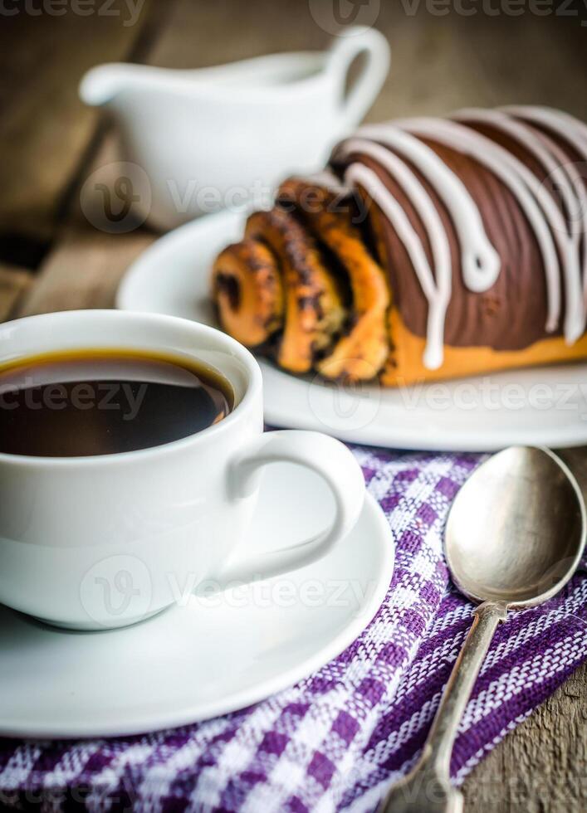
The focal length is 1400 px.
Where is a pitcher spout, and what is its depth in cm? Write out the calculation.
Pixel: (113, 82)
Endpoints: (79, 92), (152, 70)
Apparent size = √((152 - 79)² + (92 - 70)²) = 76 px
True size ≈ 3.3 cm
Depth = focal length × true size / apparent size = 1400 × 3.3 / 76 = 60.8 cm
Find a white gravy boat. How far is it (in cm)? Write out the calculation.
Pixel: (234, 123)
Endpoints: (122, 150), (383, 80)
Apparent size = √((383 - 122)² + (150 - 80)²) = 270 px
True size ≈ 12.3 cm
Depth = focal length × true size / apparent size = 1400 × 12.3 / 270 = 63.8 cm
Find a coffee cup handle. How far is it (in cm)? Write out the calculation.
Pixel: (314, 460)
Endpoints: (246, 583), (327, 435)
Apparent size = √((327 - 246)² + (583 - 435)²) = 169 px
True size ≈ 4.6 cm
Depth = focal length × true size / apparent size = 1400 × 4.6 / 169 = 38.1 cm
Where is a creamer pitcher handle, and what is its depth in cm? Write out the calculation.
Pixel: (367, 74)
Endpoints: (351, 129), (365, 27)
Apparent size = √((365 - 351)² + (129 - 27)²) = 103 px
True size ≈ 4.9 cm
Depth = focal length × true size / apparent size = 1400 × 4.9 / 103 = 66.6 cm
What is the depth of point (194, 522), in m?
0.38
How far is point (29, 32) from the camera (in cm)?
87.0
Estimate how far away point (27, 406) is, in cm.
40.0
